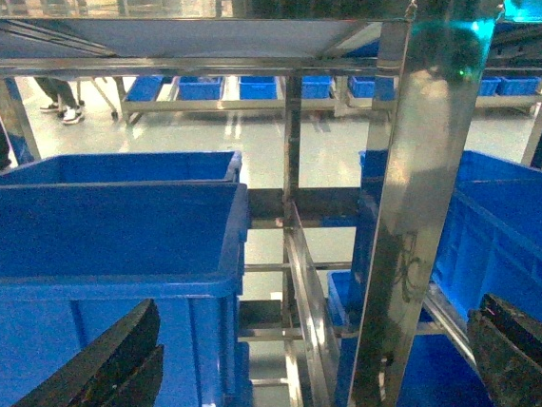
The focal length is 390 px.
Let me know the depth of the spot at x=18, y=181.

Looks like 837 millimetres.

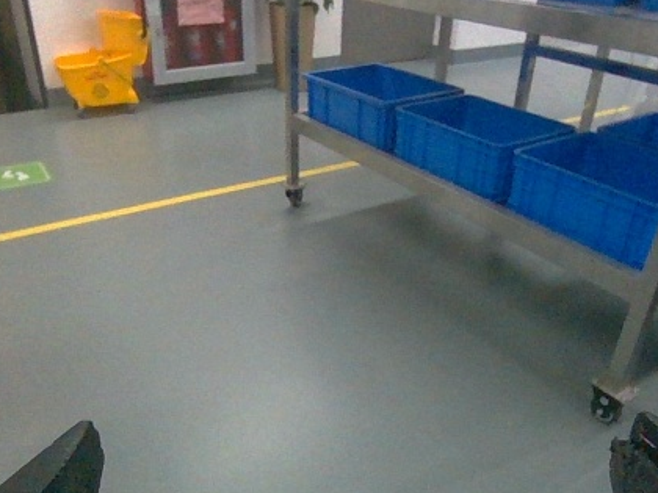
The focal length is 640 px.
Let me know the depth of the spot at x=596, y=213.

Looks like 1479 millimetres.

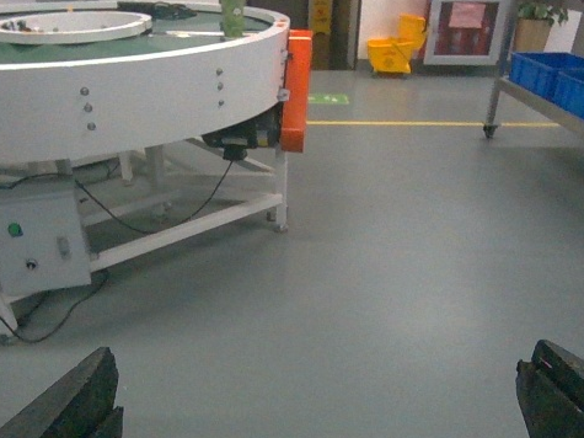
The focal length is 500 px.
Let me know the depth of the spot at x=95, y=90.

Looks like 1246 millimetres.

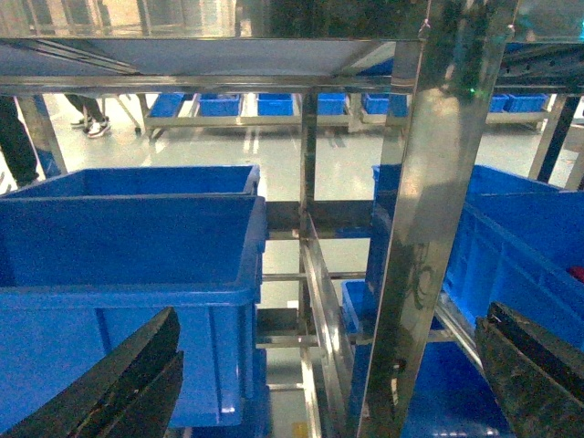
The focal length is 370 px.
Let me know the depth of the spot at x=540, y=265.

Looks like 385 millimetres.

